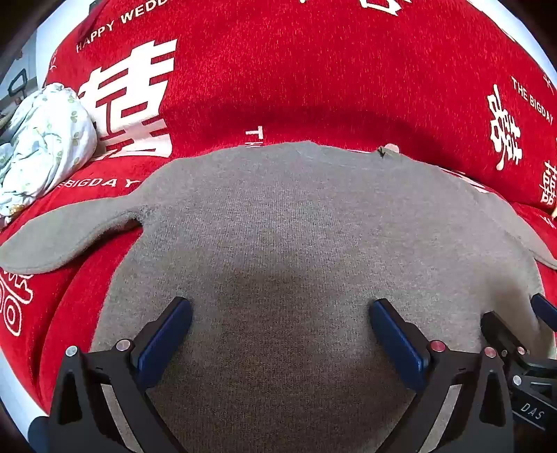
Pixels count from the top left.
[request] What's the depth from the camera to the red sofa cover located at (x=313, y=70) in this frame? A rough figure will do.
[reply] ~25cm
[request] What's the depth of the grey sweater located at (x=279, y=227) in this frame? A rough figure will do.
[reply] ~15cm
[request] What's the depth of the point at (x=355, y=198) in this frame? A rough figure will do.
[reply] ~18cm
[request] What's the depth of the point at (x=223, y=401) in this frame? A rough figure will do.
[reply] ~7cm
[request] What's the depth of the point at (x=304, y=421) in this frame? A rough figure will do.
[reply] ~7cm
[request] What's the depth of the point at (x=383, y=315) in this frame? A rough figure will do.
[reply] ~9cm
